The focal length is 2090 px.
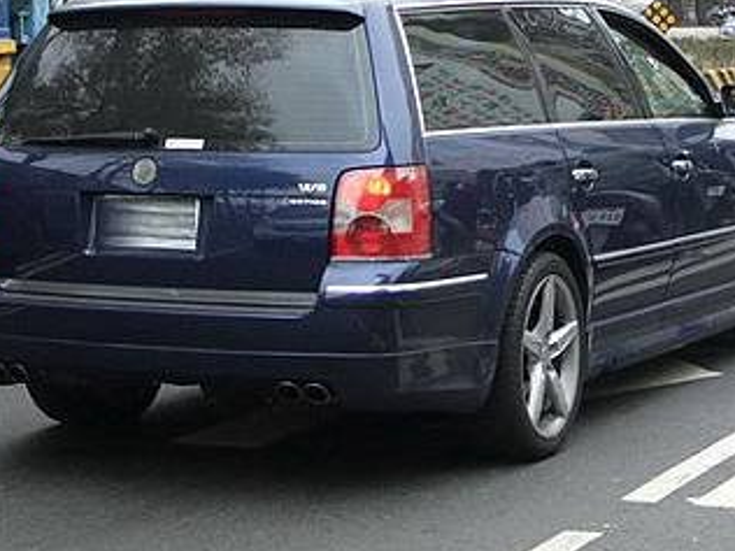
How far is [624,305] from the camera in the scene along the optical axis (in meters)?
7.80

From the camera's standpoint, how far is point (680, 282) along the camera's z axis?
8.22 meters

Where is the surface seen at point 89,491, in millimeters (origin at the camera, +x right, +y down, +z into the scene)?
(-920, 716, 6983)

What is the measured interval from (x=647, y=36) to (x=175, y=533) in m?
3.31

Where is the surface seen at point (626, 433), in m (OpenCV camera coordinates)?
(0.96, 0.58, 7.69)

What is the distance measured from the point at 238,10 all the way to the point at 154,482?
161 cm

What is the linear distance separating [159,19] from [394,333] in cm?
142

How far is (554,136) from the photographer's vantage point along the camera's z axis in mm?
7387

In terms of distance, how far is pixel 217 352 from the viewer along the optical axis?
21.8ft

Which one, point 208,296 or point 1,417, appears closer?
point 208,296

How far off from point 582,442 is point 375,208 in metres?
1.48

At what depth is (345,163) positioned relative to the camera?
660 centimetres

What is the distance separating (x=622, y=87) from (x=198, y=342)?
2.31 meters

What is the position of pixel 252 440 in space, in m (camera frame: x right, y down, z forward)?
(-0.42, 0.60, 7.69)

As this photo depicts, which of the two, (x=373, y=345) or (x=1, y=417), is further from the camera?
(x=1, y=417)

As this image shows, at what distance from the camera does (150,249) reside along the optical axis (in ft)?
22.2

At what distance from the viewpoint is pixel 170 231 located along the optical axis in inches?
267

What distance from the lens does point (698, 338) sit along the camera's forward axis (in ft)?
28.0

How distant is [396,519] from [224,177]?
121cm

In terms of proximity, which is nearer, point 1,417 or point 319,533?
point 319,533

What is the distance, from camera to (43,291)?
6951mm
